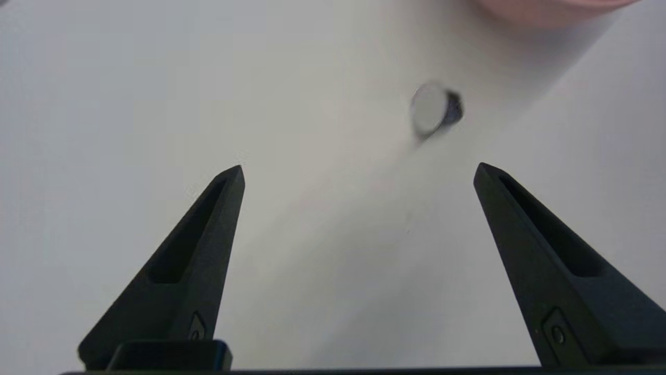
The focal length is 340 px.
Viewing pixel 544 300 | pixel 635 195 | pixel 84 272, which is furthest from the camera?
pixel 635 195

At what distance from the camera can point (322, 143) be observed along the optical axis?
0.838ft

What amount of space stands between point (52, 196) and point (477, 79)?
33.3 centimetres

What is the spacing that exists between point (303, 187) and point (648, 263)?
27.5cm

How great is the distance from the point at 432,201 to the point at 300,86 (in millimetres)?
134

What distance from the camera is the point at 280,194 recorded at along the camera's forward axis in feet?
0.824

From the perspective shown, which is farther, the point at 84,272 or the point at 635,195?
the point at 635,195

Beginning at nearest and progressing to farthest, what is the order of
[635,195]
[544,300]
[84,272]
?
[544,300], [84,272], [635,195]

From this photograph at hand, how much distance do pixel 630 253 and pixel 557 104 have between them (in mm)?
130

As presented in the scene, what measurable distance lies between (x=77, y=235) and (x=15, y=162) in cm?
7.0

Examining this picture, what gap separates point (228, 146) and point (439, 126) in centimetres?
16.3

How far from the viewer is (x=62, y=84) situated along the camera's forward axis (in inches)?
9.77

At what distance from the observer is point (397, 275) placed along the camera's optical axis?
0.251 m

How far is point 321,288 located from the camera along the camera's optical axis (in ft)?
0.812

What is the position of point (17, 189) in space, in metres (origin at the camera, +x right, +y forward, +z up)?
(-0.232, 0.241, 0.002)

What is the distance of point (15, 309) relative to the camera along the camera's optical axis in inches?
9.27

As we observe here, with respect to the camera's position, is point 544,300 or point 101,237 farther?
point 101,237

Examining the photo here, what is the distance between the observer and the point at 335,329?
24.6 cm

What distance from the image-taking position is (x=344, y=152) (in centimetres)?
25.6

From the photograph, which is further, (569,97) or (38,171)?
(569,97)

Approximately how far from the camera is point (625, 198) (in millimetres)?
263

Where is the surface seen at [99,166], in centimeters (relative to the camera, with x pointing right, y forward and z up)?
(-17.6, 24.5, 1.9)

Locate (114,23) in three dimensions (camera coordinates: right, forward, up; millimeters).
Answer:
(-171, 254, 128)
